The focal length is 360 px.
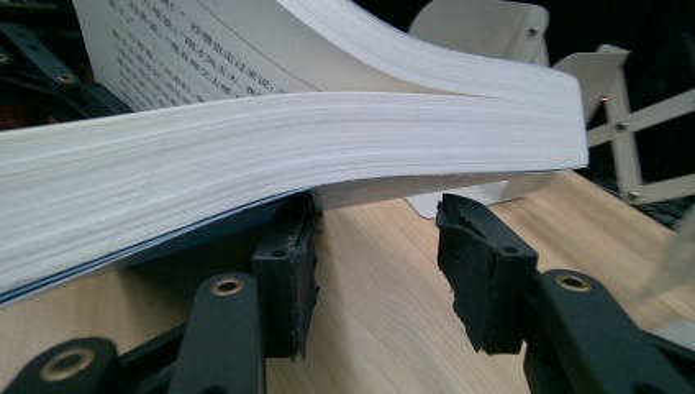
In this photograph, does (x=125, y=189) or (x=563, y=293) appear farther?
(x=125, y=189)

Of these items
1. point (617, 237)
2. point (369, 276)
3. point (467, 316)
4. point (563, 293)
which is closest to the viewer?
point (563, 293)

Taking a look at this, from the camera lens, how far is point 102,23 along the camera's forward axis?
14.6 centimetres

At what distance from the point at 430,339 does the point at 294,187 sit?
0.635ft

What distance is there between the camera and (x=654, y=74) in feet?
4.450

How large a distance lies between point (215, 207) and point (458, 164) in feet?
0.200

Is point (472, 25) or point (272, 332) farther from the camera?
point (472, 25)

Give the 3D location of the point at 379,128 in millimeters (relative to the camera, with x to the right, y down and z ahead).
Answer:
(8, -16, 84)

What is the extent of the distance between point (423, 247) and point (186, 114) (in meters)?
0.244

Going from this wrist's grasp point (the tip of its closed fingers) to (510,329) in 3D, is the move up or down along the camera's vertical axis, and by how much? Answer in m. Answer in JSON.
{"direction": "down", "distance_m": 0.022}

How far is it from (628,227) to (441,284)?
0.773 ft

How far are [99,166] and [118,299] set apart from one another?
0.183 meters

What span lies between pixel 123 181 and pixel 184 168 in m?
0.015

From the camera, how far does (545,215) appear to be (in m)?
0.359

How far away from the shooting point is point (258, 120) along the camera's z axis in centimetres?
7.8

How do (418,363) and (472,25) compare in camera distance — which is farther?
(472,25)

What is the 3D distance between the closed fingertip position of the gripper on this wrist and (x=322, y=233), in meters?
0.193

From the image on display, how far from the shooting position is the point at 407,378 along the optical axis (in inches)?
8.30

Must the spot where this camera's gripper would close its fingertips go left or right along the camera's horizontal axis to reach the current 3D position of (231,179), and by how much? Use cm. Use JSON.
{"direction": "left", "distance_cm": 3.3}

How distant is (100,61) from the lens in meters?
0.156

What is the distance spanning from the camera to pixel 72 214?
3.36 inches

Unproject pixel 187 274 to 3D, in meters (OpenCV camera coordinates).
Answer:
(-0.113, 0.056, 0.253)

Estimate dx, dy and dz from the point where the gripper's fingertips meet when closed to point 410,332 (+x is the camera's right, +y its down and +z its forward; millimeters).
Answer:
(33, 83, 124)

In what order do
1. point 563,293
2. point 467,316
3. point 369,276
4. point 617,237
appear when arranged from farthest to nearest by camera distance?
point 617,237
point 369,276
point 467,316
point 563,293

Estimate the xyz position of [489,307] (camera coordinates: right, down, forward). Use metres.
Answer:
(0.031, 0.024, 0.077)

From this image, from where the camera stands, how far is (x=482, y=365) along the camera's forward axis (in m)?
0.223

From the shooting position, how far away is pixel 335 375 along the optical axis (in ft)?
0.682
